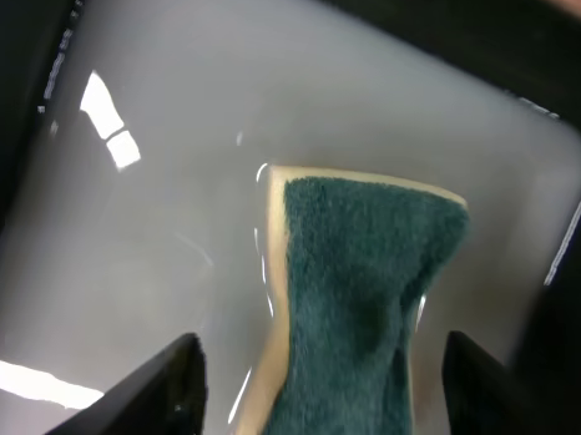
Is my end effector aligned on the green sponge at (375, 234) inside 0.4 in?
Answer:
nope
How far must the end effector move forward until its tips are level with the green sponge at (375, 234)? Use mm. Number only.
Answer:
21
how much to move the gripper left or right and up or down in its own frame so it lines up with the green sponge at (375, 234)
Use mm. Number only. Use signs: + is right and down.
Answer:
[14, -21]
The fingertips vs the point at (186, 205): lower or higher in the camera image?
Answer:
lower
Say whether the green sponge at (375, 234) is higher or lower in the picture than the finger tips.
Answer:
higher
